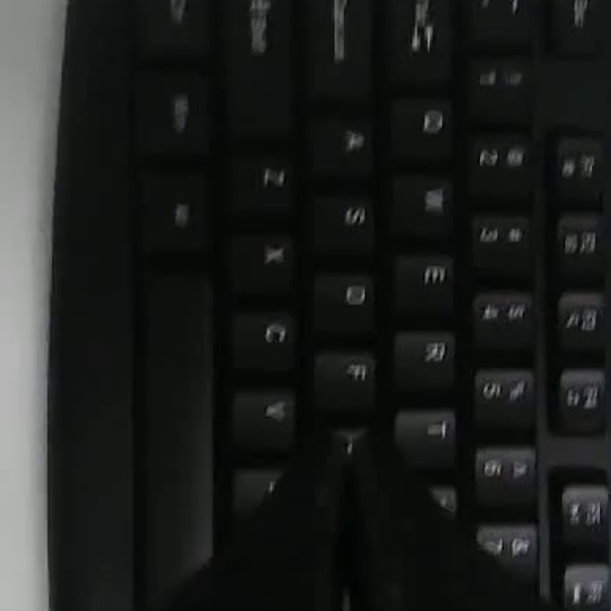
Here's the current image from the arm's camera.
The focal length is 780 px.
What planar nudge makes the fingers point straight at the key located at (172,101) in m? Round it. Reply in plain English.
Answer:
About 0.04m to the left and 0.06m up.
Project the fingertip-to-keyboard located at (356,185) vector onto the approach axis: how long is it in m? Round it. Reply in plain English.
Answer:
0.08m or so.
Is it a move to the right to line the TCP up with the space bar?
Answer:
no
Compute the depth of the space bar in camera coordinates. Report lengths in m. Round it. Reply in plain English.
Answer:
About 0.18m from the camera.
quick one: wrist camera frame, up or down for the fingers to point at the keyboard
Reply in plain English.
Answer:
Shift up, then it points at the keyboard.
